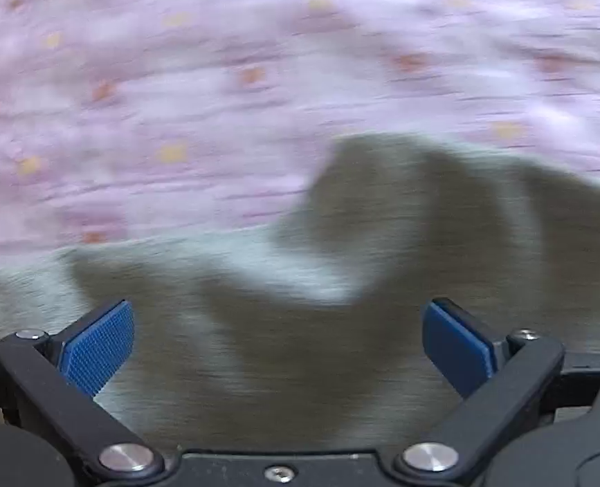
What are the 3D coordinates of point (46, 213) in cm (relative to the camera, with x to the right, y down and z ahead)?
(-12.4, -1.3, 23.4)

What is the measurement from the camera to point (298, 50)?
25.2 cm

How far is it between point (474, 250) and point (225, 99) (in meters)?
0.14

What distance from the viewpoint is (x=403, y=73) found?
245 millimetres

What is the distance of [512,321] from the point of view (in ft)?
0.65

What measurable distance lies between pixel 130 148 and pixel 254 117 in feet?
0.21

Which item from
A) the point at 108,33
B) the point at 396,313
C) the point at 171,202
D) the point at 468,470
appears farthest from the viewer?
the point at 108,33

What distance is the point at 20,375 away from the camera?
0.08m

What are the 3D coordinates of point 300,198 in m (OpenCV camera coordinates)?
(0.000, -0.019, 0.227)

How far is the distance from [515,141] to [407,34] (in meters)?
0.08

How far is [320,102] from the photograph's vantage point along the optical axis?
0.797 feet

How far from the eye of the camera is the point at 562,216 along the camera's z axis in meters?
0.20

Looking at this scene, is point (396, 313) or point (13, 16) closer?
point (396, 313)

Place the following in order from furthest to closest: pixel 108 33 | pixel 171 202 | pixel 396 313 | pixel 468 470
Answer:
1. pixel 108 33
2. pixel 171 202
3. pixel 396 313
4. pixel 468 470

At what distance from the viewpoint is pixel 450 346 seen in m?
0.12

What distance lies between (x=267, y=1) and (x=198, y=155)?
100 millimetres

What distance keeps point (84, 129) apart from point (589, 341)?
0.26 metres

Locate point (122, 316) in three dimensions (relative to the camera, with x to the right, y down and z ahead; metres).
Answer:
(-0.046, 0.020, 0.130)

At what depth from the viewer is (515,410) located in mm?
74

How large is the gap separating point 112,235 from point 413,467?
0.645ft

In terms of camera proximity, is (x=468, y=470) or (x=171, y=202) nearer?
(x=468, y=470)

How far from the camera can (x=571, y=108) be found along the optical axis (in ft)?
0.77
